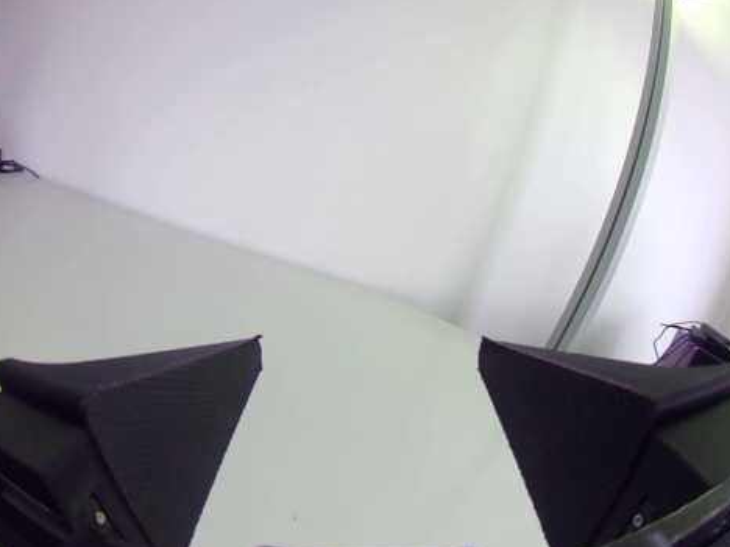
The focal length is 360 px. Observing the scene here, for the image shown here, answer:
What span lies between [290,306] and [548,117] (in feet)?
2.42

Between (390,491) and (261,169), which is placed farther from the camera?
(261,169)

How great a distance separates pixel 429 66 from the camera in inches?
26.88

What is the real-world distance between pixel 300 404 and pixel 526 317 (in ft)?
2.38

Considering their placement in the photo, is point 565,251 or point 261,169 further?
point 565,251

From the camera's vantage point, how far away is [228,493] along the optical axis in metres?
0.25

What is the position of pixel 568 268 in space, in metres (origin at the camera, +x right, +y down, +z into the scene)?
(0.558, -0.007, 0.863)

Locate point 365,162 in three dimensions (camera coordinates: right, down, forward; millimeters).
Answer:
(1, -241, 749)

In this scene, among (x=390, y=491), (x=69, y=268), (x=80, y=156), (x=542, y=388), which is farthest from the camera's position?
(x=80, y=156)

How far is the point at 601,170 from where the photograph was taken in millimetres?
779

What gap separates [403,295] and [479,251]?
0.21m

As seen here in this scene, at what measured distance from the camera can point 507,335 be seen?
91.5cm

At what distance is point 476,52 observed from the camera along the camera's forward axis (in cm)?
67.2

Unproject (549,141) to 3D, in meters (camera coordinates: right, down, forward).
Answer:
(0.457, -0.325, 0.751)

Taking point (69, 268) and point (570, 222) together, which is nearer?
point (69, 268)

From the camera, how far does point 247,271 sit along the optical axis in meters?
0.69

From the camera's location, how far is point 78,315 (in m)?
0.35

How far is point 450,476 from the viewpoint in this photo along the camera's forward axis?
0.35 meters

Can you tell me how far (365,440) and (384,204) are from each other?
0.54 m

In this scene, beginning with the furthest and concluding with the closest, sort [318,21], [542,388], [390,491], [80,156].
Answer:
[80,156], [318,21], [390,491], [542,388]

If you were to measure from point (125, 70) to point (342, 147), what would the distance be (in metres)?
0.60

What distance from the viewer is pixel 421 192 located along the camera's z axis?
2.557ft

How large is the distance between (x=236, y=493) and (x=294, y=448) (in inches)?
3.44
